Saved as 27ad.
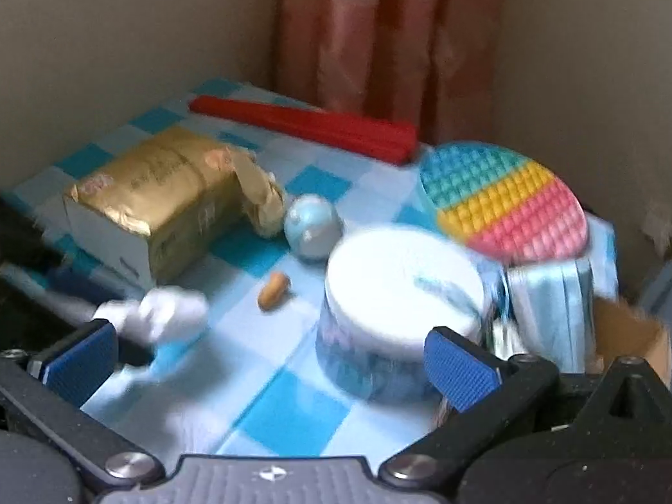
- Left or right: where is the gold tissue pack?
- left
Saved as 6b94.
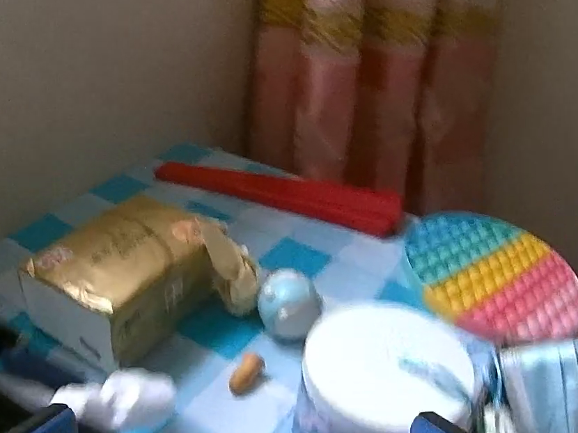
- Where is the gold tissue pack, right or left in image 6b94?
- left
